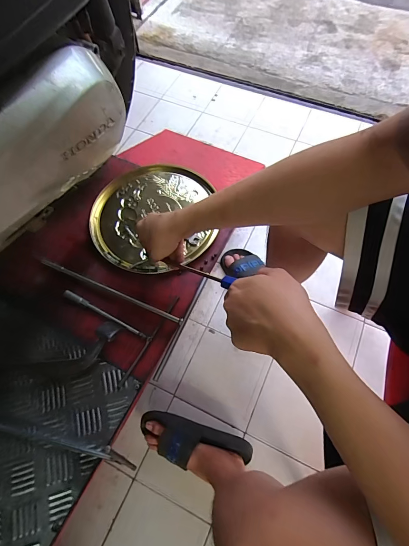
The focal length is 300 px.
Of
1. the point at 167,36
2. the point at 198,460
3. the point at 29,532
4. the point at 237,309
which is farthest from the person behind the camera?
the point at 167,36

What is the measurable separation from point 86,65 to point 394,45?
1.804 m

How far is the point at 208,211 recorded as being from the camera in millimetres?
392

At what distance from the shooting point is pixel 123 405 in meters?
0.472

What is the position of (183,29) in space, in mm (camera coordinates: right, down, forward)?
(-109, -1295, 1588)

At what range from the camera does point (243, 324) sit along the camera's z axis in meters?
0.305

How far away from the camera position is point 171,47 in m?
1.519

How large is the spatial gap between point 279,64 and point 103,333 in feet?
5.050

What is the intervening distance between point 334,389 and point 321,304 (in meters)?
0.685

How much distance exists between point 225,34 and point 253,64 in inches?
11.27

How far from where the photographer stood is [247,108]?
3.996 ft

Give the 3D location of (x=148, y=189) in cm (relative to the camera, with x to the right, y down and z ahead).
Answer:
(-12.0, -18.0, 64.6)

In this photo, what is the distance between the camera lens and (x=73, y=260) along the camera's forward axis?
58.2 cm

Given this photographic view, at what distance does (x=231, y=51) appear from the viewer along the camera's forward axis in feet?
4.877

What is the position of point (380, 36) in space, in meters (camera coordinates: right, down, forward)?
(0.897, -1.204, 1.510)

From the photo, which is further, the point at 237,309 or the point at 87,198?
the point at 87,198

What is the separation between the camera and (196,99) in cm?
125.4

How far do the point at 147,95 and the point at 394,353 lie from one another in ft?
4.266

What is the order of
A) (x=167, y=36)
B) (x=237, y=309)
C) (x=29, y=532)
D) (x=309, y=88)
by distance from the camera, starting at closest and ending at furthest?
1. (x=237, y=309)
2. (x=29, y=532)
3. (x=309, y=88)
4. (x=167, y=36)

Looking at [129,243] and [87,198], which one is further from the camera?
[87,198]

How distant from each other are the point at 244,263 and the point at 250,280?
1.796ft

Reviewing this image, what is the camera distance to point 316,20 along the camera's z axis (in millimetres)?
1584
